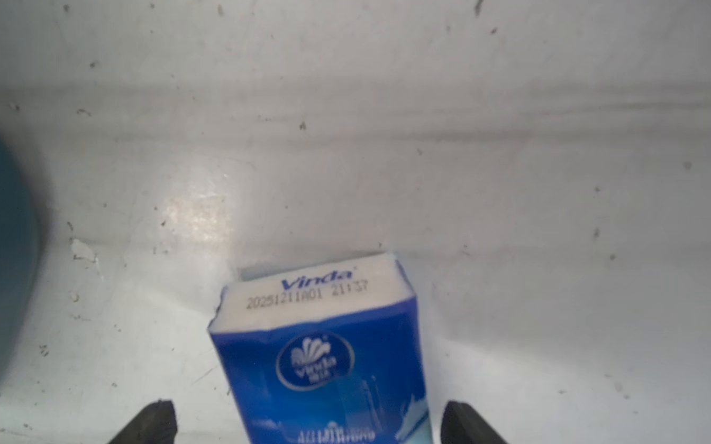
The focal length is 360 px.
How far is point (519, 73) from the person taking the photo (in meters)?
0.090

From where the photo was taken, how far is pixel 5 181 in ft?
0.281

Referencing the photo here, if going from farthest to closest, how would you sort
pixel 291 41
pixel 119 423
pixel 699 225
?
pixel 119 423, pixel 699 225, pixel 291 41

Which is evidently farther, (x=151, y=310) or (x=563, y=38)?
(x=151, y=310)

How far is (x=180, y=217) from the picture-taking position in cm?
10.0

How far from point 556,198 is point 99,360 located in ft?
0.516

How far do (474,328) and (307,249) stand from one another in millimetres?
58

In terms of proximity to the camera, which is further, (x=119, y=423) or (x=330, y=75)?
(x=119, y=423)

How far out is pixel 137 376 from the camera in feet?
0.402

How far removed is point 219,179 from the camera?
3.79 inches

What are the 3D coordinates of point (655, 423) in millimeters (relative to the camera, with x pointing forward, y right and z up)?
(134, 99, -63)

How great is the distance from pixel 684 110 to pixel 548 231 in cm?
3.8

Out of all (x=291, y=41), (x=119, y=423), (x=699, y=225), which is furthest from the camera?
(x=119, y=423)

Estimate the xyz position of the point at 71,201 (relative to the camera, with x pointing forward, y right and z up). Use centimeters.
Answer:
(9.7, -8.6, 0.6)

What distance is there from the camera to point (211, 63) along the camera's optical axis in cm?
8.5

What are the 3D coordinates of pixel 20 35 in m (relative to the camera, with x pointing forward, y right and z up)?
(0.080, -0.086, 0.045)

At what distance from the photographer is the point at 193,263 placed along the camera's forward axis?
4.18 inches

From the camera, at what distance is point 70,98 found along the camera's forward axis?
0.086 metres

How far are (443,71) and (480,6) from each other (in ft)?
0.047

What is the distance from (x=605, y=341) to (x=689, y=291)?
2.5cm

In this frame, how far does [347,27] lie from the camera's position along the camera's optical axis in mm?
84

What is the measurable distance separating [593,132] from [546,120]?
0.48 inches
